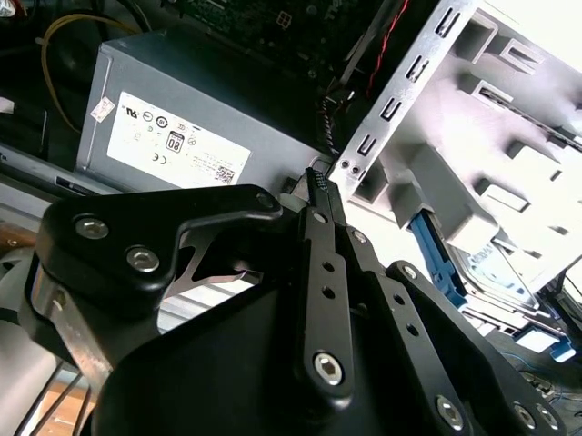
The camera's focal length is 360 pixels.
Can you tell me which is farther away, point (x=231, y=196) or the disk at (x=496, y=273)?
disk at (x=496, y=273)
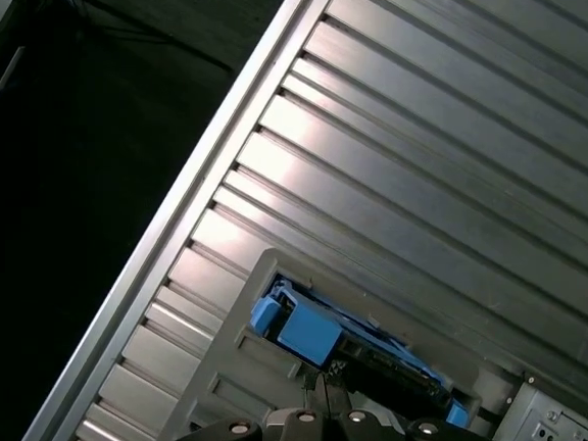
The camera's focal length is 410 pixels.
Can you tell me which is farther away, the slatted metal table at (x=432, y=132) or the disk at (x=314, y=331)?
slatted metal table
